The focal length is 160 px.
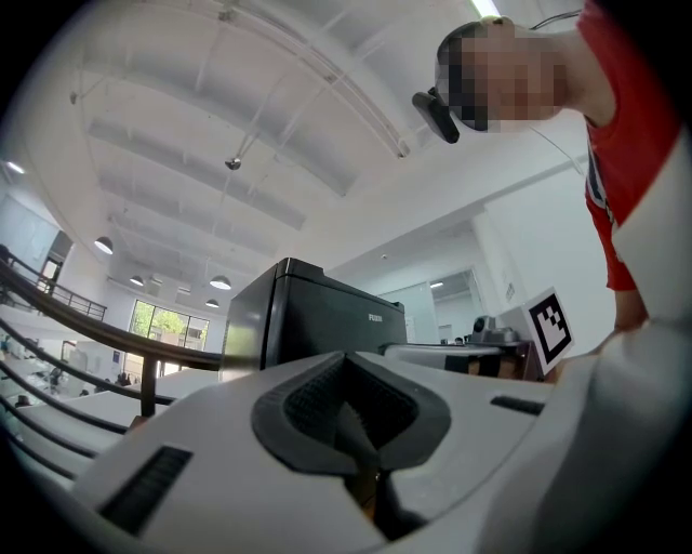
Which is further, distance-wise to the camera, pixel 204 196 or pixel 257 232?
pixel 257 232

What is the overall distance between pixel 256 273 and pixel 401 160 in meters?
5.380

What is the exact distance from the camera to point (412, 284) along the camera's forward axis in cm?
357.4

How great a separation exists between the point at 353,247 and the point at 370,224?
37.9 centimetres

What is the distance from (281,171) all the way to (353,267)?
214.5 cm

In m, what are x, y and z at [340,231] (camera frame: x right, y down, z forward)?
(-0.086, -0.700, 2.519)

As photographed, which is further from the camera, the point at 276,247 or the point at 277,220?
the point at 276,247

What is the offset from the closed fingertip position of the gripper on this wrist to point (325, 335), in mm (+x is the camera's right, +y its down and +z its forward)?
(-37, 38, 127)

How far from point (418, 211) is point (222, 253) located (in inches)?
213.60

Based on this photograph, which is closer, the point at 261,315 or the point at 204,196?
the point at 261,315

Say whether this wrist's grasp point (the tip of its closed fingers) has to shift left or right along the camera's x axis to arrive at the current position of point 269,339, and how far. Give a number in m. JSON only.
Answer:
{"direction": "left", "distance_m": 0.108}

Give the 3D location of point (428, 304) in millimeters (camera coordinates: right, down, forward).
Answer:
(1757, 619, 3203)

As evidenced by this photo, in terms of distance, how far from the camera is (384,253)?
2.009 meters

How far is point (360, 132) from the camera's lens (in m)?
1.900

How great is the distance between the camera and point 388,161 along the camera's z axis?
7.237ft

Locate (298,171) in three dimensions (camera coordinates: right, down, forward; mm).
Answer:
(-747, -1671, 2315)

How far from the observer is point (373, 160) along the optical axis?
232.0 centimetres

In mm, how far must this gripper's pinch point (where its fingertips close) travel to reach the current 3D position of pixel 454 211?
1696

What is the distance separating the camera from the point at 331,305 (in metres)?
0.261

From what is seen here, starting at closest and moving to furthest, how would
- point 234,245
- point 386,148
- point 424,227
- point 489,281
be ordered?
point 424,227, point 386,148, point 489,281, point 234,245

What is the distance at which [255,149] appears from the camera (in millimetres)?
2062

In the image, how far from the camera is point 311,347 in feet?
0.700

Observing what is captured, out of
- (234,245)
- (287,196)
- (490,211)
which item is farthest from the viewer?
(234,245)

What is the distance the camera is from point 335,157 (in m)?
2.287

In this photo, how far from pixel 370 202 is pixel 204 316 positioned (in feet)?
24.296

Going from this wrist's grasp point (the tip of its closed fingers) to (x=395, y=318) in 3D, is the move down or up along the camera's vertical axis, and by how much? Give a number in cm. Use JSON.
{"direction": "down", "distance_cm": 6.5}

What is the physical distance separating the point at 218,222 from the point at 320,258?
3.023 metres
